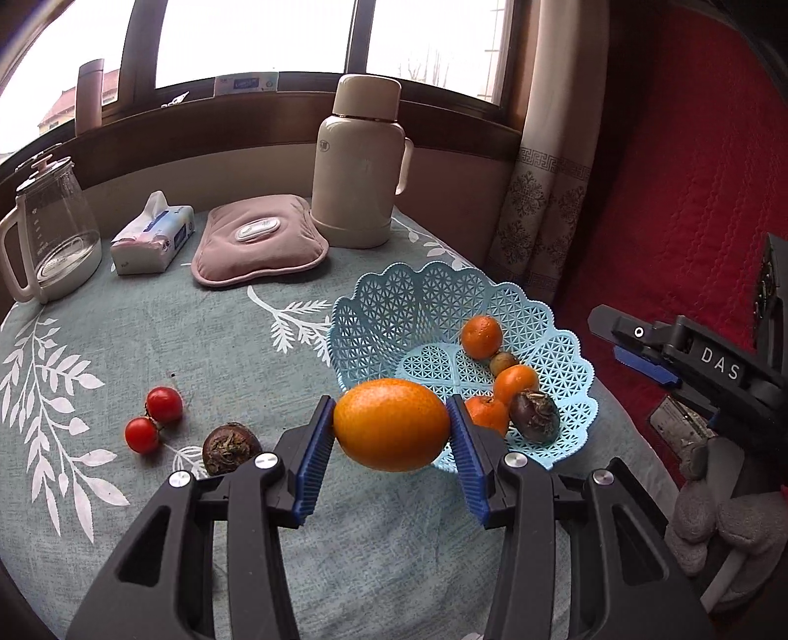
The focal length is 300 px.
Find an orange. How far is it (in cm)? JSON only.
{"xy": [389, 423], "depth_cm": 9.9}
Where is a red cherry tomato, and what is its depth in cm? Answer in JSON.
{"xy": [162, 403], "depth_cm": 16.8}
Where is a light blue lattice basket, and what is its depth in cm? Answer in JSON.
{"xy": [400, 323], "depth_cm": 28.2}
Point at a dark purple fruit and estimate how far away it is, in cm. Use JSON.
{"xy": [535, 414], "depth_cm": 18.4}
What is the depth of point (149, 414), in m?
0.165
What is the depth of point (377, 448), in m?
0.099
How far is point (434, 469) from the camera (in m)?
0.192
